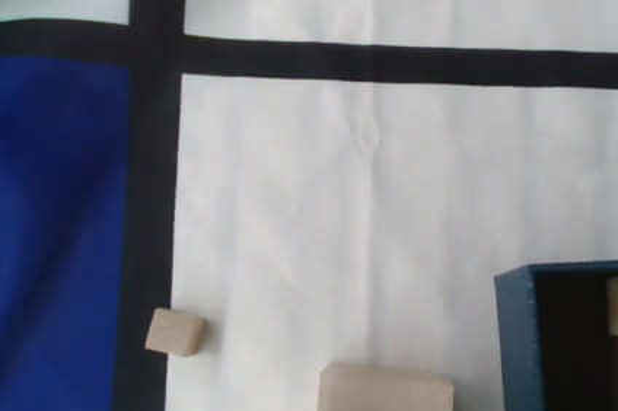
Prompt: Measure the width of the smaller tan block located at (174, 333) from the image. (Unit: centimeters)
Response: 2.3 centimetres

Prompt: The smaller tan block located at (174, 333) — depth? (Unit: centimeters)
Response: 32.0 centimetres

